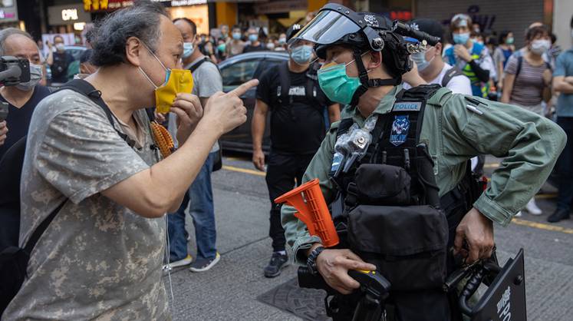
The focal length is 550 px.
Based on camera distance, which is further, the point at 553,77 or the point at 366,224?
the point at 553,77

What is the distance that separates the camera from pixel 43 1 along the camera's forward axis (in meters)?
29.2

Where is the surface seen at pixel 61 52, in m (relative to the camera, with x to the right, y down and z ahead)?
(-5.24, -2.51, 12.92)

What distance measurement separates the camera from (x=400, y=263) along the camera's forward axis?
6.01 feet

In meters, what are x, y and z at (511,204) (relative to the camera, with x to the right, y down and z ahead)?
(0.77, 0.15, 1.90)

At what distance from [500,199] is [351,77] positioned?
2.42 feet

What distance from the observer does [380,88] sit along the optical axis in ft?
7.38

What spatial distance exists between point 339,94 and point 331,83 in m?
0.06

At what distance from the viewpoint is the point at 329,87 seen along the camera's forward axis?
7.65 feet

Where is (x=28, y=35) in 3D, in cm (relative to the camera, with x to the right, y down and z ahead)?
(-173, -84, 373)

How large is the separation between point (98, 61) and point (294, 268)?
305 centimetres

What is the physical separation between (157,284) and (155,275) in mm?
58

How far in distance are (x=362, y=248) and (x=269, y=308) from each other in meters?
2.28

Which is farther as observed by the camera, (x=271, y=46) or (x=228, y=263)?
(x=271, y=46)

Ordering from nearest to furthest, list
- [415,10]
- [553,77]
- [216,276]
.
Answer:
[216,276]
[553,77]
[415,10]

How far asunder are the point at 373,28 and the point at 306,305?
2.38 meters

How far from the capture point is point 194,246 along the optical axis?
5266mm

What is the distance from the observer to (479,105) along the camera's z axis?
1.99 metres

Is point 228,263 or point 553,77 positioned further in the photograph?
point 553,77

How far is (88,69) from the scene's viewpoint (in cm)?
455

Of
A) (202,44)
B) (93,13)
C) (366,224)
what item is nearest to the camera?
(366,224)

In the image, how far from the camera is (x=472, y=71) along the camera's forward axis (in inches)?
255

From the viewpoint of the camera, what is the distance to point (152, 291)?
202 cm
